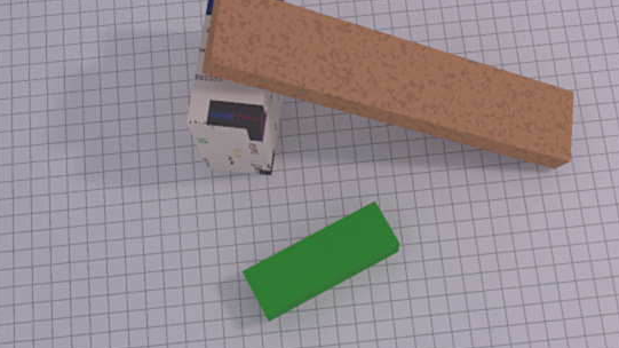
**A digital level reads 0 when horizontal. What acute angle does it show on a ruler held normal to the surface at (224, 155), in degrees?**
0

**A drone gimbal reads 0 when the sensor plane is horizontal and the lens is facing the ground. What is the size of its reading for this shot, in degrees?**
19

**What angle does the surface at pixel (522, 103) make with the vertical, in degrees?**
67

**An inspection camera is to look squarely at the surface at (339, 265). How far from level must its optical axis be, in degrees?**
90

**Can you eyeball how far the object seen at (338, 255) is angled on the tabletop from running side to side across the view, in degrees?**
28

